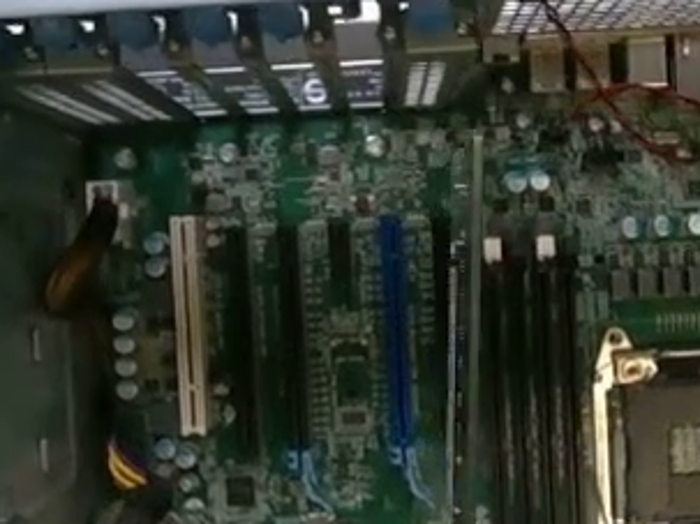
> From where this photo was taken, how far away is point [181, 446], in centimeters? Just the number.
37.1
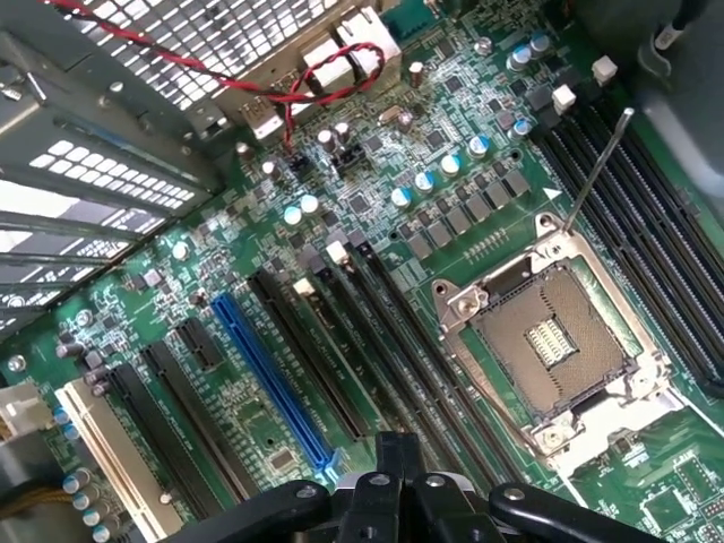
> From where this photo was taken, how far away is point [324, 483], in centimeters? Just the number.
19.5
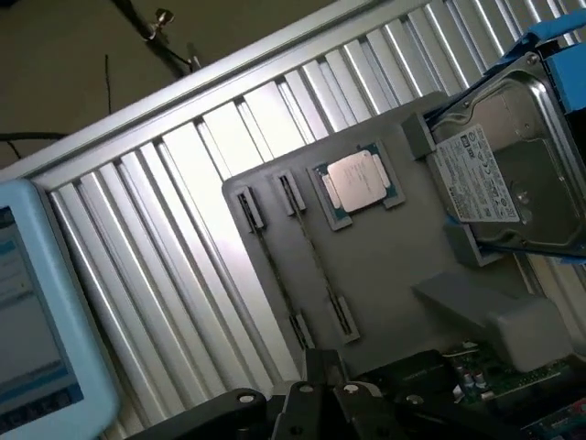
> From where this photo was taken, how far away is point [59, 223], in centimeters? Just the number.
31.5
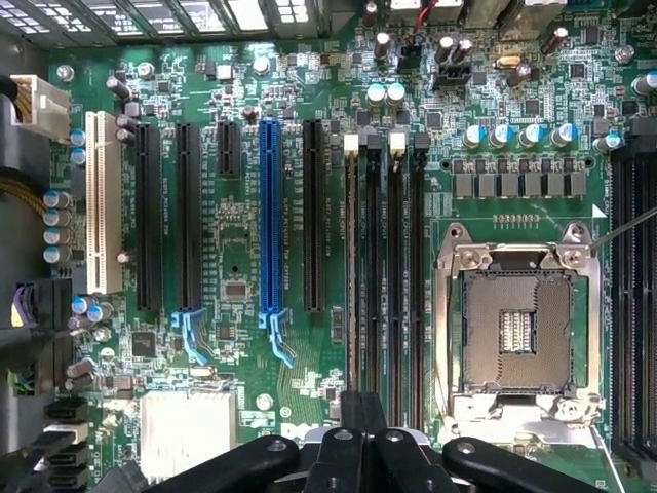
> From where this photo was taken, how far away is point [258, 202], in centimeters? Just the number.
20.0
